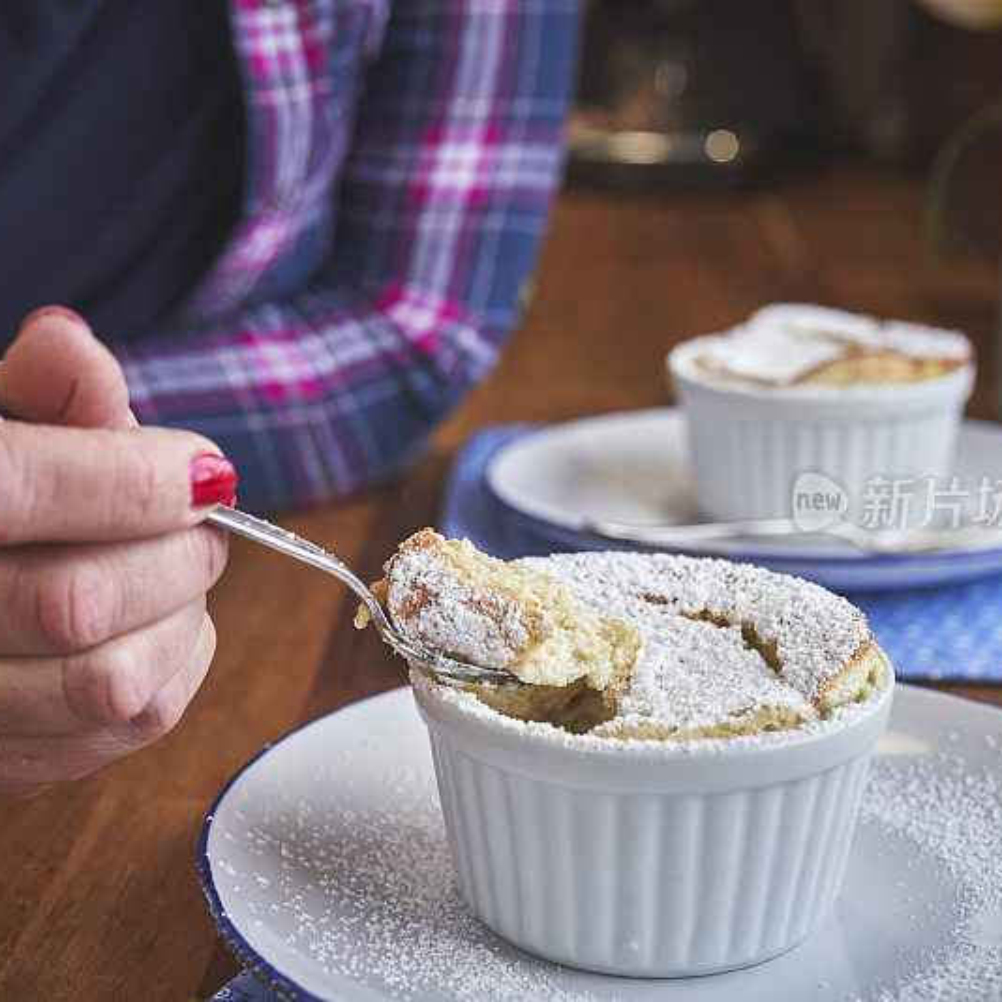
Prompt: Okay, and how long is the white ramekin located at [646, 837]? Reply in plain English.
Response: Around 3.2 inches long.

